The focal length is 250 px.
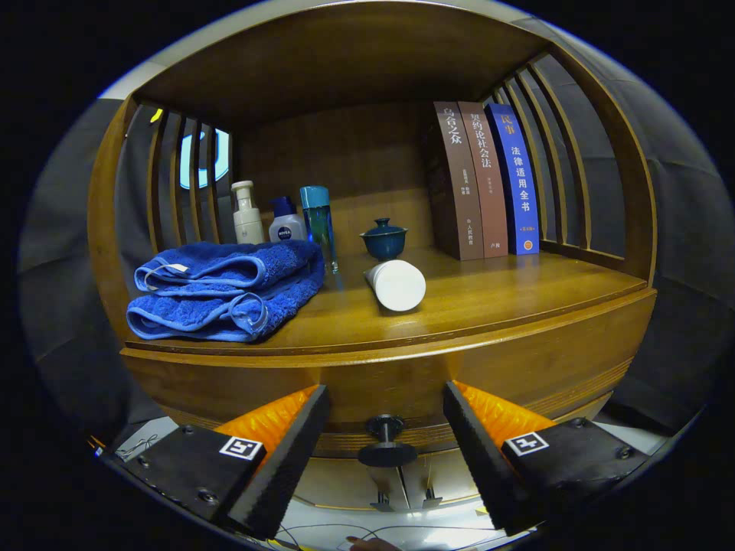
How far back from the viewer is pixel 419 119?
420mm

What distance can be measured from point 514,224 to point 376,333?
0.27 metres

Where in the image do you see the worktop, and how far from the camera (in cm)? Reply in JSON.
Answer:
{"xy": [501, 306], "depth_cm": 15.6}

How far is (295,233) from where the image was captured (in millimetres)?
378

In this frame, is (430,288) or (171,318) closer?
(171,318)

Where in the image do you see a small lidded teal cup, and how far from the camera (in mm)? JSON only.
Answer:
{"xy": [383, 239], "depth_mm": 370}

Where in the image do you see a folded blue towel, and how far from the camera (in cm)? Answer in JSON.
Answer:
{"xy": [225, 291], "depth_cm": 16.6}

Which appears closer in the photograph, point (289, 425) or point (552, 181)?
point (289, 425)

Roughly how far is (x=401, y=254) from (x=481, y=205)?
0.17m

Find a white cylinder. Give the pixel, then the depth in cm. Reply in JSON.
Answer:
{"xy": [397, 285], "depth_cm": 18.4}

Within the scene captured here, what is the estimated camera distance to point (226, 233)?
419 millimetres

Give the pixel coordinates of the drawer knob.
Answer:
[386,444]

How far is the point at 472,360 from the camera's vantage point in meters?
0.12

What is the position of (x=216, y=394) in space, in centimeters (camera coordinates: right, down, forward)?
(-10.9, 9.4, 13.4)

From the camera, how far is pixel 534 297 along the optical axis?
0.16 metres

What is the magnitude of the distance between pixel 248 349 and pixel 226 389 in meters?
0.04

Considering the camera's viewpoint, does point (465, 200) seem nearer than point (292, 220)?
Yes

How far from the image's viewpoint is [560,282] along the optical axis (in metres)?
0.18

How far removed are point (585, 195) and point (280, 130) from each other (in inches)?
22.30

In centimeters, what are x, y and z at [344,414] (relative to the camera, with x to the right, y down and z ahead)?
(-1.5, 9.6, 13.0)

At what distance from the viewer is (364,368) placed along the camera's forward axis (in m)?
0.12

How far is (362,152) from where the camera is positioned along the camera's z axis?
446mm
